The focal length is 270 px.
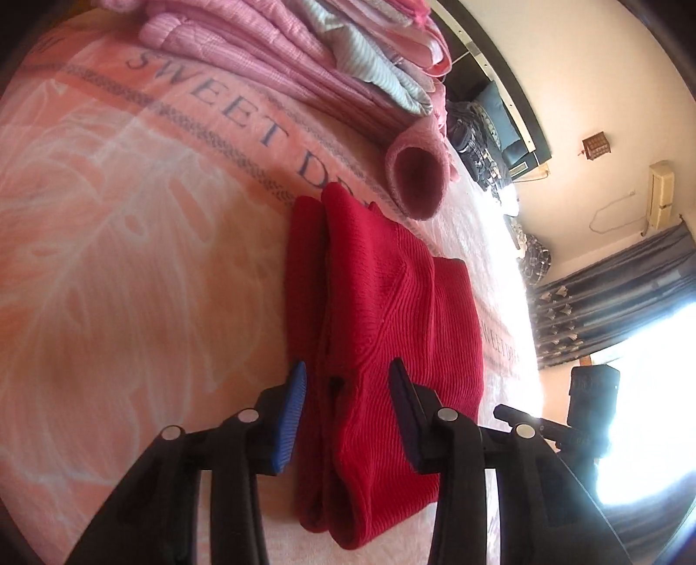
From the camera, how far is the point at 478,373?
237mm

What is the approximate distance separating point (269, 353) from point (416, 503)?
143 millimetres

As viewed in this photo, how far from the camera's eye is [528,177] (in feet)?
5.019

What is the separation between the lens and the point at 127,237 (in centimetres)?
10.1

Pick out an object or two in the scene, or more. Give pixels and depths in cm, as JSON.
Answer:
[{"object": "pink bedspread", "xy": [131, 261], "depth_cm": 10.1}, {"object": "folded red sweater", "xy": [383, 330], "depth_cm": 16.6}]

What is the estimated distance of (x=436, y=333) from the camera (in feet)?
0.736

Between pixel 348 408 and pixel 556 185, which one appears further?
pixel 556 185

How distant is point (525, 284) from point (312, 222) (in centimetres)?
267.6

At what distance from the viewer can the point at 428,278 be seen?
0.241m

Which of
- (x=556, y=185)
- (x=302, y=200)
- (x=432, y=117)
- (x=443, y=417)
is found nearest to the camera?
(x=443, y=417)

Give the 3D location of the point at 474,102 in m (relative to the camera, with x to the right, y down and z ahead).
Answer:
(0.694, -1.060, 1.051)

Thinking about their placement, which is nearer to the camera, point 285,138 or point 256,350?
point 256,350

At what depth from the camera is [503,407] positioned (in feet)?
0.831

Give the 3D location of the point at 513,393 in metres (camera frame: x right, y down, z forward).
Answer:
(0.391, 0.231, 0.510)

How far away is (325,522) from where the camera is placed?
110 millimetres

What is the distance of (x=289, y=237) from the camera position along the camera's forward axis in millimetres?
185

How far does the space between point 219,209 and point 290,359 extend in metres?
0.104

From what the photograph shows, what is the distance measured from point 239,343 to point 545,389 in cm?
288.6
